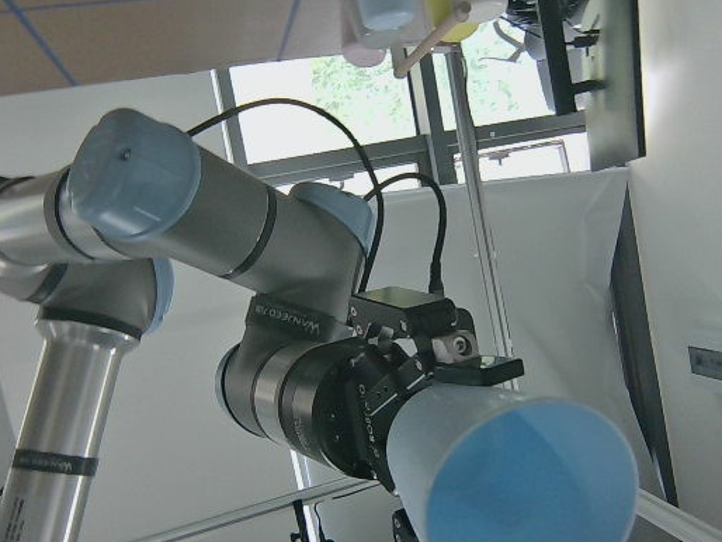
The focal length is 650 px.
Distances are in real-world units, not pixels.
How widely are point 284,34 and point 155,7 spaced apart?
0.279 m

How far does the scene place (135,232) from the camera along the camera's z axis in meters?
0.447

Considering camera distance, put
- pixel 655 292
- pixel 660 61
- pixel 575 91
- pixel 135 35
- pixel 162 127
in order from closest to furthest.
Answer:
pixel 162 127
pixel 135 35
pixel 575 91
pixel 660 61
pixel 655 292

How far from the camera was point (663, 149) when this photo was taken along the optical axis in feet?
8.734

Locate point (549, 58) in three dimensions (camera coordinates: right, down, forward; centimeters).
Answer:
(35.5, -39.9, 122.8)

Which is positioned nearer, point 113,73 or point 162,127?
point 162,127

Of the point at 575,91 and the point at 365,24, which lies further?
the point at 575,91

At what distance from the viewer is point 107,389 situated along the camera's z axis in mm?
614

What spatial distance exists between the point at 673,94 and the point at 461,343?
2567 millimetres

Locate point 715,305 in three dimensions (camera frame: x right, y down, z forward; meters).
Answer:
(1.403, 0.135, 2.523)

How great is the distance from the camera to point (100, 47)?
1.103 metres

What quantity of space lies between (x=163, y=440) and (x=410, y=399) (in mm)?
2167

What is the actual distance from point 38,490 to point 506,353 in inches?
42.83

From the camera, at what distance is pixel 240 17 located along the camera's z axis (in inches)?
42.80

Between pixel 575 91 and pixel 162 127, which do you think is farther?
pixel 575 91

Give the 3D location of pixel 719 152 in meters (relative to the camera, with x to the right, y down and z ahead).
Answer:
(1.312, -0.435, 2.351)

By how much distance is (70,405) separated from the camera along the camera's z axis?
1.928 ft

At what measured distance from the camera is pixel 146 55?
118.4 centimetres

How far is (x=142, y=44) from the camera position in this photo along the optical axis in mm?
1123

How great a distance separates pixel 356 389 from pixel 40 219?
0.290 metres

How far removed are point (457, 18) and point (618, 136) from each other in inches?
19.60

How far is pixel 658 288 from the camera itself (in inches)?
112.99

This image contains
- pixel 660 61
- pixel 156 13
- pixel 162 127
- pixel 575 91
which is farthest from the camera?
pixel 660 61
